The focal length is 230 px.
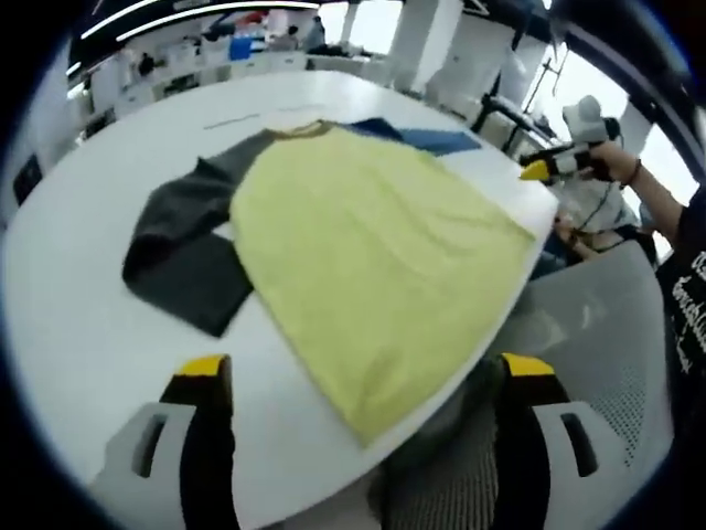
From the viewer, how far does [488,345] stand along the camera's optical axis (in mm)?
183

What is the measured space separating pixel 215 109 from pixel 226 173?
0.37 m

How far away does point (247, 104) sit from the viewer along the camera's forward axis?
1.460 feet

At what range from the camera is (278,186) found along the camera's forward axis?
0.26 meters

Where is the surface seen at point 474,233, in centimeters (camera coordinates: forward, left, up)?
(27.7, -14.7, 3.3)

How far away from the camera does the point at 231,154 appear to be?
0.925ft

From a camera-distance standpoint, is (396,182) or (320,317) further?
(396,182)

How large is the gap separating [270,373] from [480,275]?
0.730 ft

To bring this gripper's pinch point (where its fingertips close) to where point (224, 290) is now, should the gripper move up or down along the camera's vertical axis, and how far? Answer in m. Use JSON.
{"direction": "up", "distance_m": 0.024}

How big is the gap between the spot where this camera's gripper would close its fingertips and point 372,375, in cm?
4.4

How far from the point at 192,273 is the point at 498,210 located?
41.8 cm

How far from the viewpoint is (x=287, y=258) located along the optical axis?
0.20 m

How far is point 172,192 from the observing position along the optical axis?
0.21m

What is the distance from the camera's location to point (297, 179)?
0.883 feet

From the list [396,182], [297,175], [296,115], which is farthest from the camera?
[296,115]

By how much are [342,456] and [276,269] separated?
0.506 feet

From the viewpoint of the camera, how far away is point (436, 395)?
0.15 m

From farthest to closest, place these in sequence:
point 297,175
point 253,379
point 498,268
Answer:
1. point 297,175
2. point 498,268
3. point 253,379

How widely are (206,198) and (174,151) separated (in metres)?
0.20

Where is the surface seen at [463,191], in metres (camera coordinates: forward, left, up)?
(0.339, -0.163, 0.108)

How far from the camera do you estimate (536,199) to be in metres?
0.43

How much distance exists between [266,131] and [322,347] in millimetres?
353

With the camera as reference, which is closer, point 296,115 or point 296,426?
point 296,426

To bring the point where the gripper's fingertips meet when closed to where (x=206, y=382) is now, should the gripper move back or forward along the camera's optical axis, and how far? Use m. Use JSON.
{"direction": "back", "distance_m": 0.057}

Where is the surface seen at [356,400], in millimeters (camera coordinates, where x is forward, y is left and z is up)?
(139, 3, -96)

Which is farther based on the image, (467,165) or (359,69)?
(359,69)

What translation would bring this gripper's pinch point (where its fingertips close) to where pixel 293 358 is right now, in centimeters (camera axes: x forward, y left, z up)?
(2.5, 4.5, -1.9)
